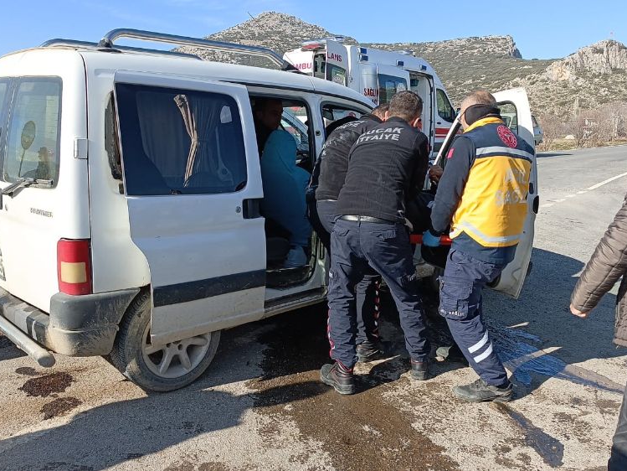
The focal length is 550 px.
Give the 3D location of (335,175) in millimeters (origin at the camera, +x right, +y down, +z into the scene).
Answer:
(151, -417, 3796)

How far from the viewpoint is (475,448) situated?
9.99ft

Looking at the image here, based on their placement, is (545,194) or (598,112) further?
(598,112)

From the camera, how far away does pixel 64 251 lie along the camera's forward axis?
2866mm

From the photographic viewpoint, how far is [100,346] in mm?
3028

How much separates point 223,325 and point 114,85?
1.59 m

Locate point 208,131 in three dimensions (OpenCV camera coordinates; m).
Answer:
(-0.65, -0.64, 3.38)

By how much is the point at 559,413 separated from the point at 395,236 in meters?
1.50

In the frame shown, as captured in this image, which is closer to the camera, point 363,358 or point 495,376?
point 495,376

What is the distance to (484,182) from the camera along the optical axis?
10.9 ft

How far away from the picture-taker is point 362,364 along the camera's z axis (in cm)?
411

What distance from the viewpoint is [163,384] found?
135 inches

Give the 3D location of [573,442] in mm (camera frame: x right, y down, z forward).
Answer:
(1481, 1174, 3126)

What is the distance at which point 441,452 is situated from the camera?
3.00m

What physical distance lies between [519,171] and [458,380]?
1.52 metres

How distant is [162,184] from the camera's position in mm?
3122

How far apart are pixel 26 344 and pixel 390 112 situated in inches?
105

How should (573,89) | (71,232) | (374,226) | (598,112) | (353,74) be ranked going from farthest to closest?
(573,89), (598,112), (353,74), (374,226), (71,232)

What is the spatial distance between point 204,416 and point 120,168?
1521 millimetres

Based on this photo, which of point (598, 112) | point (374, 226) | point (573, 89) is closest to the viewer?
point (374, 226)

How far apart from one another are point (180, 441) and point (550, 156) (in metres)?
25.0

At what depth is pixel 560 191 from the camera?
13245 mm

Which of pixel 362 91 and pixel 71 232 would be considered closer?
pixel 71 232
